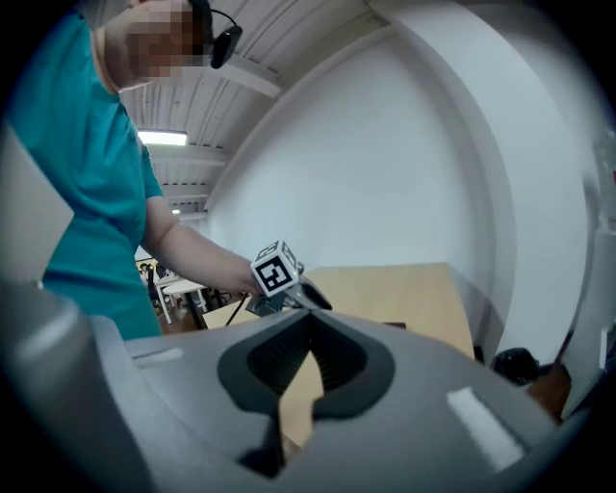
Operator: Tell me which of the point at (x=432, y=249) and the point at (x=230, y=301) sits nearer to the lens.
Robot: the point at (x=432, y=249)
Operator: So how far away from us is the point at (x=178, y=198) in this picture?
Robot: 11.2 feet
Operator: depth check: the point at (x=292, y=272) vs the point at (x=412, y=303), which is farther
Robot: the point at (x=412, y=303)
Operator: Could you estimate how far the point at (x=296, y=229) is from the camera?
Robot: 4.9 feet
Operator: Depth to the point at (x=230, y=228), please.
Robot: 8.9 feet
